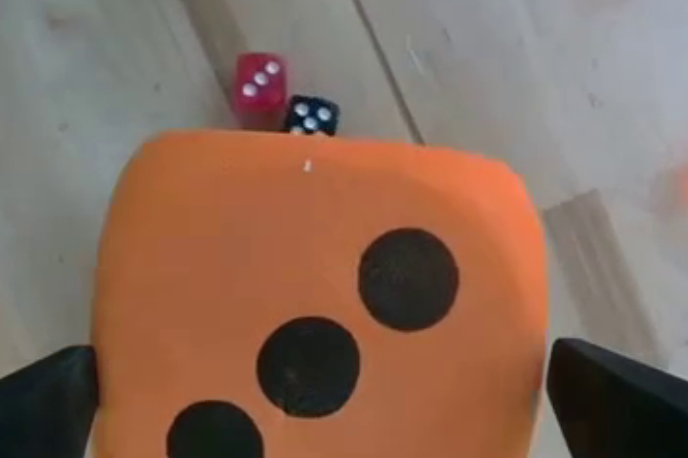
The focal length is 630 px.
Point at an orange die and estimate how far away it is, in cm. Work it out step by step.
Location: (321, 381)
Edge pixels: (96, 346), (542, 368)
Size in the image = sqrt((542 - 96)^2 + (368 - 346)^2) = 447 px
Physical size ≈ 7.5 cm
Depth = focal length * physical size / size in the image = 630 * 7.5 / 447 = 10.6 cm
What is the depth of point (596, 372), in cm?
9.4
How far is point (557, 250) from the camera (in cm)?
18.4
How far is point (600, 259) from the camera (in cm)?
18.4
